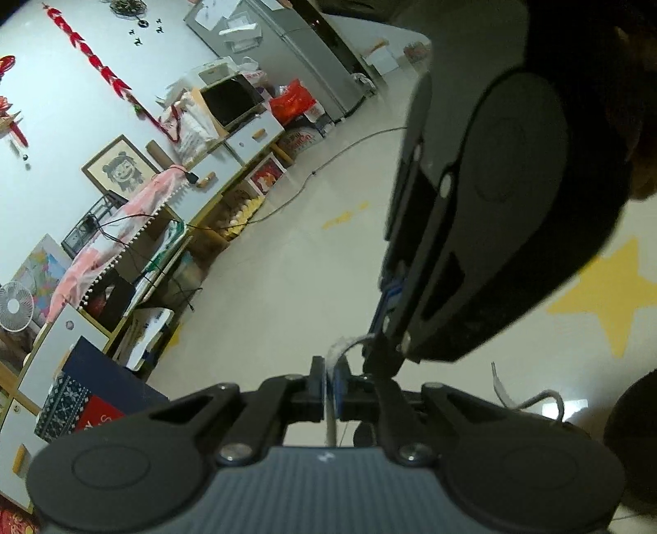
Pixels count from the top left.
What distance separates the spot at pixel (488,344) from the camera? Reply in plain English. Somewhere near 31.4 centimeters.
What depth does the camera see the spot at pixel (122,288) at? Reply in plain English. 91.7 centimeters or so.
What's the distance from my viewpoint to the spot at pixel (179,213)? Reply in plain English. Approximately 113.5 centimeters.
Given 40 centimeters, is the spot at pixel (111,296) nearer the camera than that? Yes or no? no
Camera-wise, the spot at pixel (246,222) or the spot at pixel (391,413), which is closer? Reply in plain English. Closer: the spot at pixel (391,413)
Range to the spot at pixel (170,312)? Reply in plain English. It's 102.7 centimeters away.
